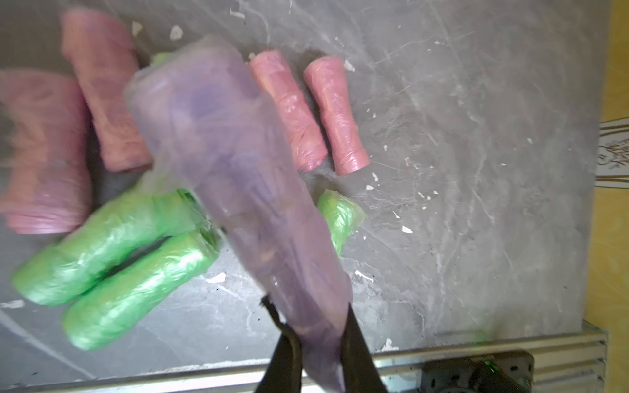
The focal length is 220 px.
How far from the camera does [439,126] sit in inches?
11.38

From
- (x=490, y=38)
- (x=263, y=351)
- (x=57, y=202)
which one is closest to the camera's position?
(x=57, y=202)

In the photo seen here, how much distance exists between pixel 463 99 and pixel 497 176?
0.117m

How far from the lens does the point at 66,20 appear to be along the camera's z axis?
154 mm

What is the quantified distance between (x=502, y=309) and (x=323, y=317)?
1.301 feet

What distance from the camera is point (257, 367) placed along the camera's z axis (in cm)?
22.1

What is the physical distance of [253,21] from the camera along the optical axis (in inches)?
8.65

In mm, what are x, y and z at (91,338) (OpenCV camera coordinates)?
(-156, 96, 153)

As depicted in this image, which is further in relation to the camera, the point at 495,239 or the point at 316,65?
the point at 495,239

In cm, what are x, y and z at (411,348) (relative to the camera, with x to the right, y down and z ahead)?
(11.9, 18.6, 27.7)

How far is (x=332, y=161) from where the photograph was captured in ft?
0.799

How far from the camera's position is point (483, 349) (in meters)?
0.311

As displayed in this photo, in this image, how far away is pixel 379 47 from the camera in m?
0.262

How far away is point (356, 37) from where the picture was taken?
9.98 inches

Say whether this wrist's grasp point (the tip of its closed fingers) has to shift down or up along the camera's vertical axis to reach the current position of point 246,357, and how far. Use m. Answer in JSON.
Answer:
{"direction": "down", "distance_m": 0.104}

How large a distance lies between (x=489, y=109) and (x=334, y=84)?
0.253 metres

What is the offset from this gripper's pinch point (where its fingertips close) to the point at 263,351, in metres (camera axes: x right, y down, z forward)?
(-0.054, 0.102, 0.127)

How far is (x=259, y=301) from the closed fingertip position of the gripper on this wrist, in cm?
14.6

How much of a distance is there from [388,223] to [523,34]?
1.165 ft

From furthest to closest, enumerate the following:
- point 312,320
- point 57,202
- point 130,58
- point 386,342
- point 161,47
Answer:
point 386,342 → point 161,47 → point 130,58 → point 57,202 → point 312,320

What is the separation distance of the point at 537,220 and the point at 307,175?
0.381 m

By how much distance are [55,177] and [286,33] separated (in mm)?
221

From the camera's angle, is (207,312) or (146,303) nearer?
(146,303)

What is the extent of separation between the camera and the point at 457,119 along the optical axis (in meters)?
0.298

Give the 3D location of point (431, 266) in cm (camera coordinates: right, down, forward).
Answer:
(15.0, 9.2, 28.6)

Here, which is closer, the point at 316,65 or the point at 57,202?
the point at 57,202

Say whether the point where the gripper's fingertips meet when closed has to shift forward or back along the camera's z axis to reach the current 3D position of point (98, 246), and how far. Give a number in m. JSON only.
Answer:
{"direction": "forward", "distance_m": 0.058}
